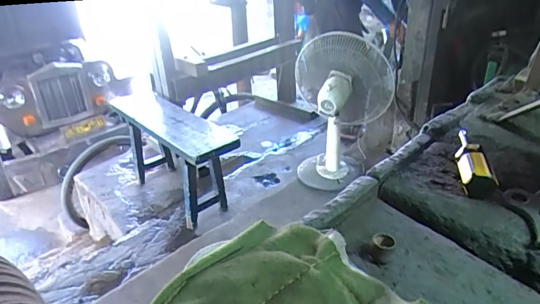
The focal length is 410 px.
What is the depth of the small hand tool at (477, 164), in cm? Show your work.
Opposite edges: (459, 131), (491, 195)
Actual size across the line of sight ≈ 5.6 cm
Size in the image = √((491 - 459)² + (195 - 131)²) = 72 px
Distance from the camera = focal length · actual size / size in the image = 410 · 5.6 / 72 = 31.9 cm
